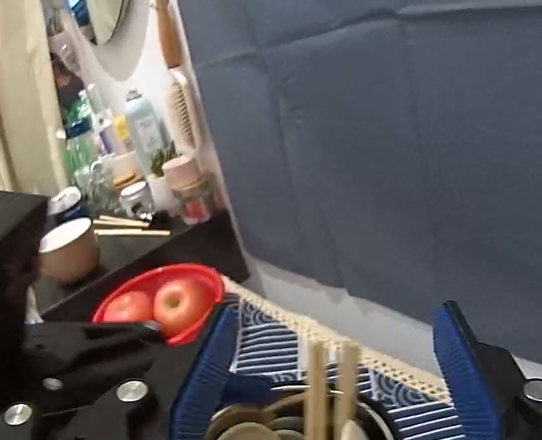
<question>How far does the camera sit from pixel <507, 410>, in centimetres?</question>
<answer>About 6.9 centimetres.</answer>
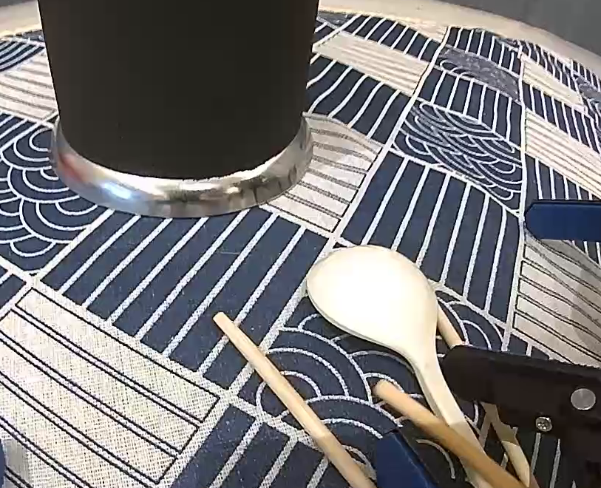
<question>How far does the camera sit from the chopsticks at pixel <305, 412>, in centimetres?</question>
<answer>About 11.8 centimetres.</answer>
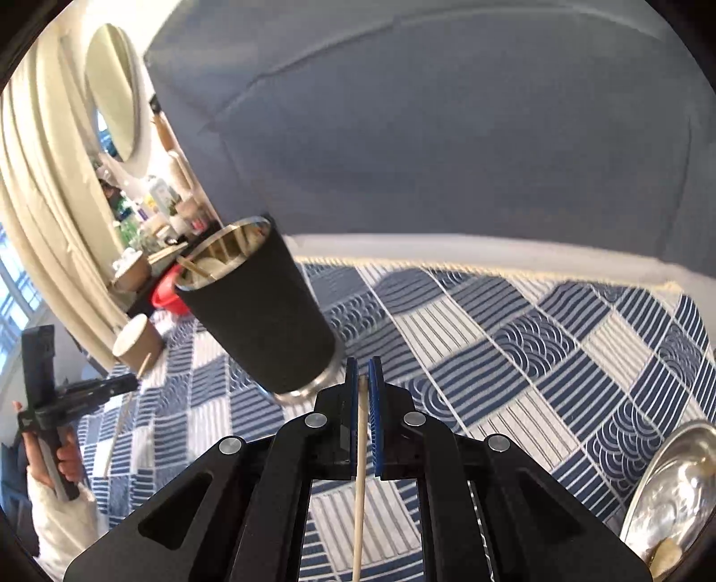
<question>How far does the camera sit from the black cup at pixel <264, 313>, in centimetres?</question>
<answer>About 20.7 centimetres.</answer>
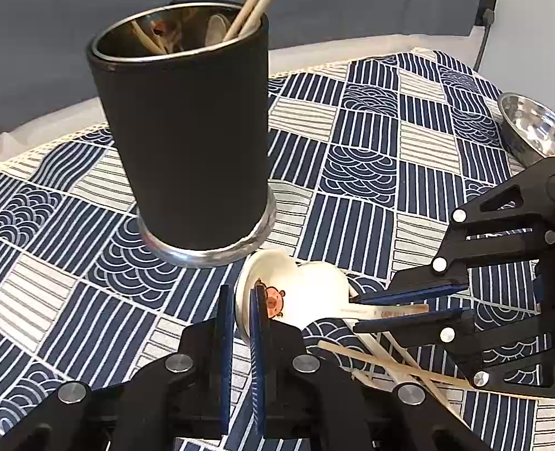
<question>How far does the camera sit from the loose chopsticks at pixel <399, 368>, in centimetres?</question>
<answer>About 20.6 centimetres.</answer>
